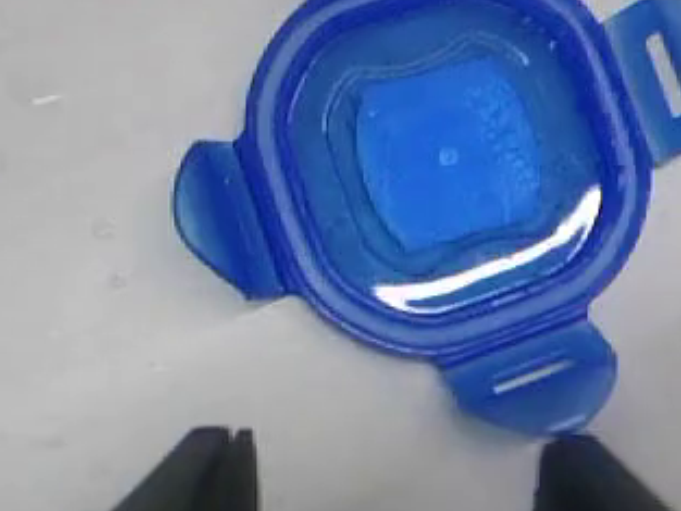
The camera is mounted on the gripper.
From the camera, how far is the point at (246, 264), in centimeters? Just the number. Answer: 22.1
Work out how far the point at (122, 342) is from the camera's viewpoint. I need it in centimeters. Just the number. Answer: 22.7
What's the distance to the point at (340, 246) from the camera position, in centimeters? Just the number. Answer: 22.6
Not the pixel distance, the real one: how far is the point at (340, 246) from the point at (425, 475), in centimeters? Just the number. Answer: 5.2
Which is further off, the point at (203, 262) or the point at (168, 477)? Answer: point at (203, 262)
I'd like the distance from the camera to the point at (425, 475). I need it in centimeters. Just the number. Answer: 22.5
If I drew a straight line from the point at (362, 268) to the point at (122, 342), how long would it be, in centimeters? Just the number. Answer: 5.2
